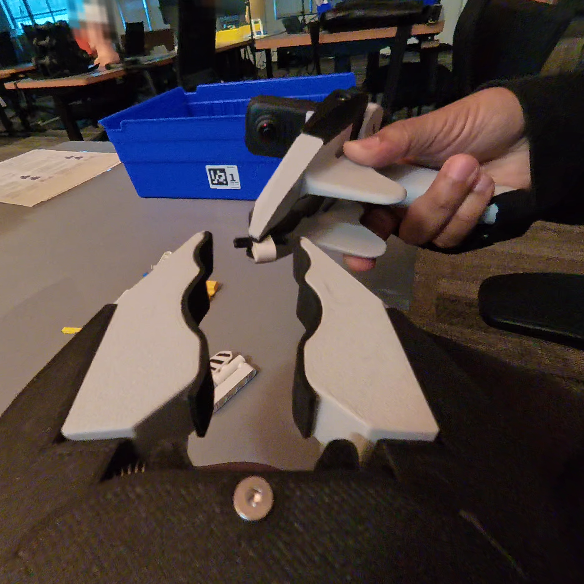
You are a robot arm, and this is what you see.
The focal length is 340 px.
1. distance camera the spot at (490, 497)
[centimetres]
Approximately 6.0 cm.
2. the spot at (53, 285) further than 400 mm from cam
No.
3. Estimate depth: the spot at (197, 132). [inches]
Approximately 13.7 in.
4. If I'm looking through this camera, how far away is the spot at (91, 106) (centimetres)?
Approximately 212.1 cm.
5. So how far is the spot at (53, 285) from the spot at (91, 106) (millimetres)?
Approximately 2546 mm.
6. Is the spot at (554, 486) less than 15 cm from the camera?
No.
